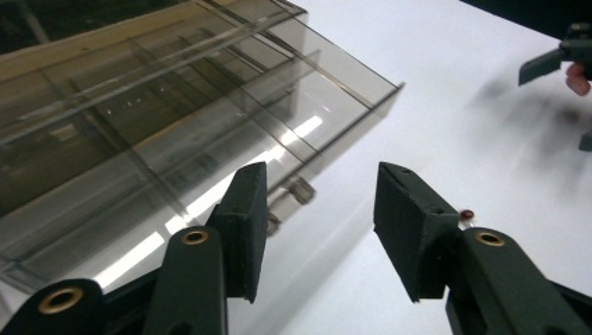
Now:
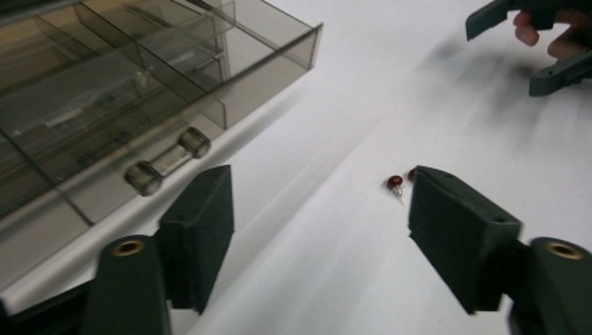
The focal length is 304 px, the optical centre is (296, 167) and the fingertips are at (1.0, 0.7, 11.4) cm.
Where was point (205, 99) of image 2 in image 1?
[315, 158]
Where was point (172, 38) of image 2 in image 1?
[269, 83]
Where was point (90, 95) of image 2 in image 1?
[195, 133]
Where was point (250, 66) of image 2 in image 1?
[350, 124]
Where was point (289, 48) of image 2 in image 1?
[379, 106]
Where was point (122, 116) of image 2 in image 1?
[209, 144]
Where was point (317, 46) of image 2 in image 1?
[394, 100]
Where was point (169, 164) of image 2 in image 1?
[284, 210]
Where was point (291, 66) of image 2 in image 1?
[374, 119]
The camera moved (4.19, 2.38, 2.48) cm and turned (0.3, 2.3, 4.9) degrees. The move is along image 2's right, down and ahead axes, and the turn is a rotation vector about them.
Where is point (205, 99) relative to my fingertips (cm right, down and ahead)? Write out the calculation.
In image 1: (315, 158)
Lens distortion: small
Corrected for the turn = (315, 158) rotated by (-0.3, -2.3, -4.9) degrees = (302, 159)
Disparity in x = 302 - 205 = 97 px
Pixels from centre = 302 - 296 = 6 px
Depth = (focal length · move right - pixels from centre · move ahead) / disparity = (304 · 4.19 - 6 · 2.48) / 97 = (1273.76 - 14.88) / 97 = 1258.88 / 97 = 13.0 cm
Right of the camera = (x - centre x) · depth / focal length = (205 - 296) · 13.0 / 304 = -3.9 cm
Down from the camera = (y - centre y) · depth / focal length = (99 - 167) · 13.0 / 304 = -2.9 cm
Offset = (right, down, depth) - fingertips = (-3.9, -2.9, 13.0) - (1.0, 0.7, 11.4) = (-4.9, -3.6, 1.6) cm
Would the fingertips close on that exact spot? no
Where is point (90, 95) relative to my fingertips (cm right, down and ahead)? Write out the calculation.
In image 1: (195, 133)
Lens distortion: small
Corrected for the turn = (195, 133) rotated by (-0.3, -2.3, -4.9) degrees = (179, 144)
Disparity in x = 179 - 90 = 89 px
Pixels from centre = 179 - 296 = -117 px
Depth = (focal length · move right - pixels from centre · move ahead) / disparity = (304 · 4.19 - (-117) · 2.48) / 89 = (1273.76 - (-290.16)) / 89 = 1563.92 / 89 = 17.6 cm
Right of the camera ≈ -12.1 cm
Down from the camera ≈ -4.2 cm
Offset = (right, down, depth) - fingertips = (-12.1, -4.2, 17.6) - (1.0, 0.7, 11.4) = (-13.1, -4.9, 6.2) cm
Would the fingertips close on that exact spot? no
